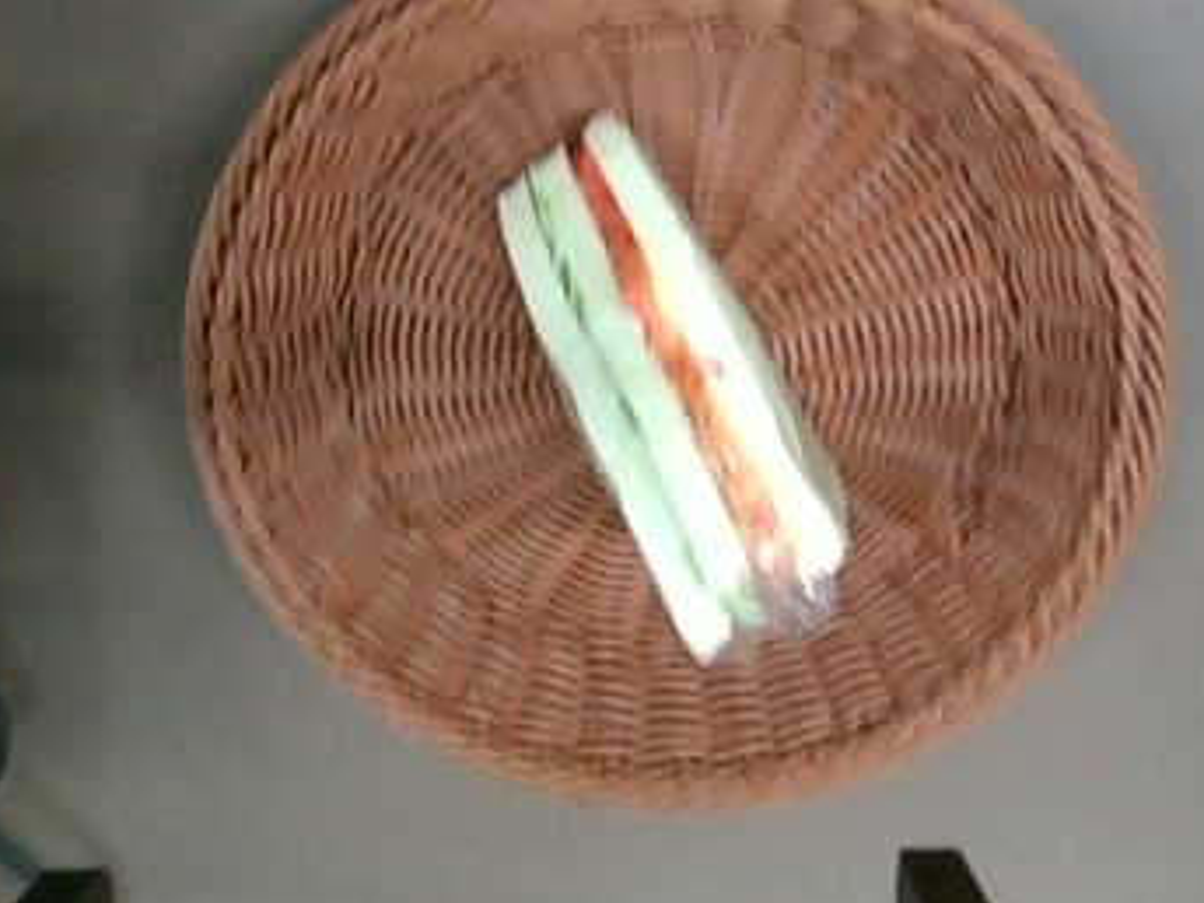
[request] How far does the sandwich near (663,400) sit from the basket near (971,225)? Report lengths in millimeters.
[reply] 131 millimeters
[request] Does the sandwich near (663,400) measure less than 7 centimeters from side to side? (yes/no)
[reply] yes
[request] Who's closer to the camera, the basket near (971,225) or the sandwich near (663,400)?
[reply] the sandwich
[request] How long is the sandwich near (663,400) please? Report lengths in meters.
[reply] 0.153 meters
